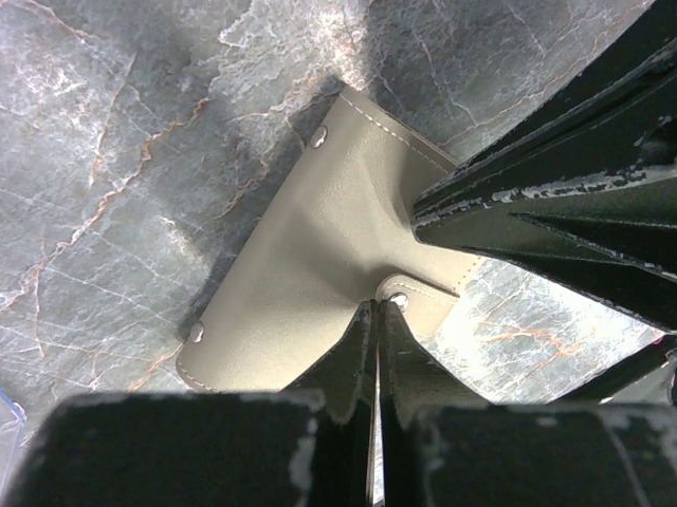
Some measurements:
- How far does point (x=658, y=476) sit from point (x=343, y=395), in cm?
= 5.4
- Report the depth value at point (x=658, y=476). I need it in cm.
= 2.8
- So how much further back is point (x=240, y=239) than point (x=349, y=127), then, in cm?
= 2.1
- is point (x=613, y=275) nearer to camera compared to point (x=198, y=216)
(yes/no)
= yes
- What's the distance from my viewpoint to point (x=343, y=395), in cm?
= 7.7
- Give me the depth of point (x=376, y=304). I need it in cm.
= 14.4
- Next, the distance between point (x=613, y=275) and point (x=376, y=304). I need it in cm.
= 6.8
